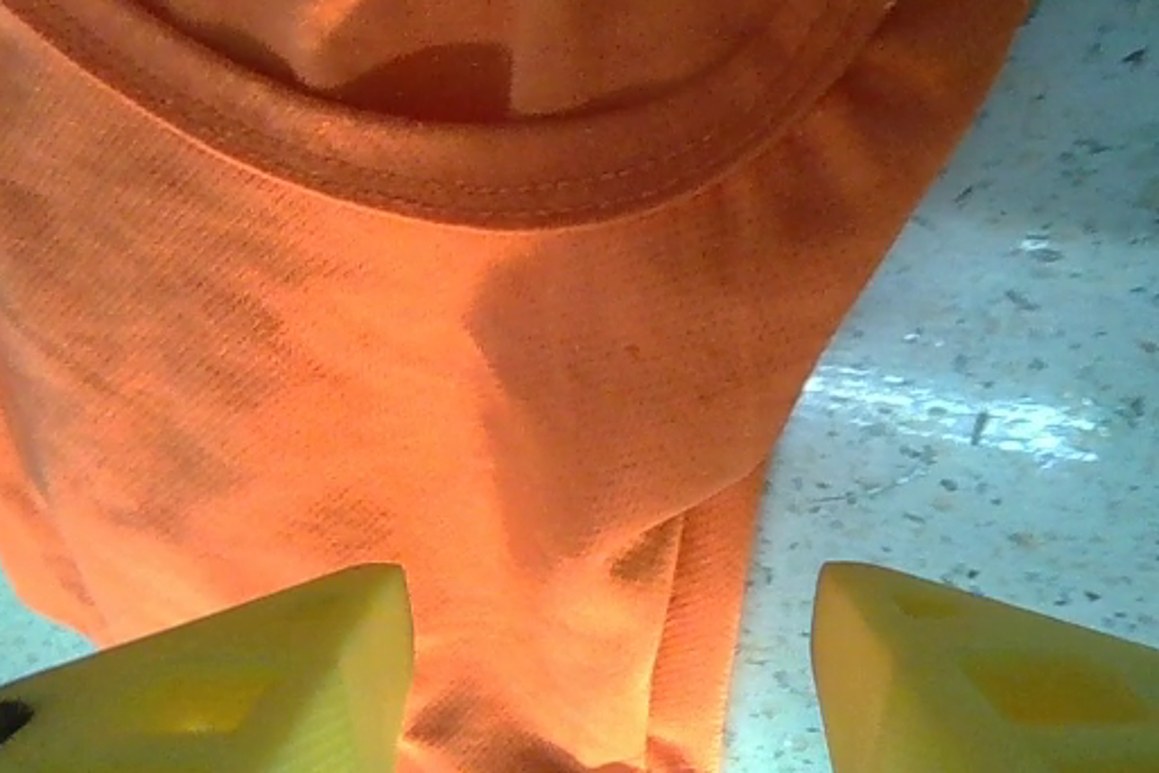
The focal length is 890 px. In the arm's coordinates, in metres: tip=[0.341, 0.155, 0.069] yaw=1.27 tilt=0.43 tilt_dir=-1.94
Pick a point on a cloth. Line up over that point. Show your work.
Cloth: at (405, 175)
Spot straight below the gripper: (727, 414)
Error right in the picture: about -0.049 m
Error up in the picture: about 0.031 m
Picture right, in the arm's axes = (cos(yaw), sin(yaw)) = (cos(1.27), sin(1.27)) = (0.296, 0.955)
Picture up, in the arm's axes = (-sin(yaw), cos(yaw)) = (-0.955, 0.296)
Move = error right * picture right + error up * picture up = -0.049 * (0.296, 0.955) + 0.031 * (-0.955, 0.296) = (-0.044, -0.038) m
Goal = tip + move = (0.341, 0.155) + (-0.044, -0.038) = (0.297, 0.117) m
Distance to move = sqrt((-0.044)^2 + (-0.038)^2) = 0.058 m
Lined up before moving (within 0.02 m)? 0.058 >= 0.02, so no
